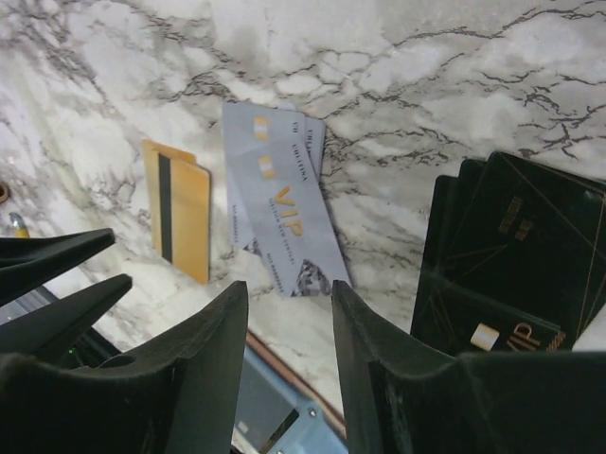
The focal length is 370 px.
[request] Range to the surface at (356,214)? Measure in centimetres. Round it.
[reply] Close to 18 cm.
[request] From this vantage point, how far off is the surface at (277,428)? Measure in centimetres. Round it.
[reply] Approximately 26 cm.
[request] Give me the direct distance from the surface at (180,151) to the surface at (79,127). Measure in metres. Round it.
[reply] Looks like 0.13 m.
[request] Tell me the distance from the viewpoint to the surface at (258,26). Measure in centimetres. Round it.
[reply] Depth: 17 cm.
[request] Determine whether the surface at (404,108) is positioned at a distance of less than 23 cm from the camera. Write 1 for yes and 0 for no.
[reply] 1
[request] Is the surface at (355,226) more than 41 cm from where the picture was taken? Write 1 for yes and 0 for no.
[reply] 0
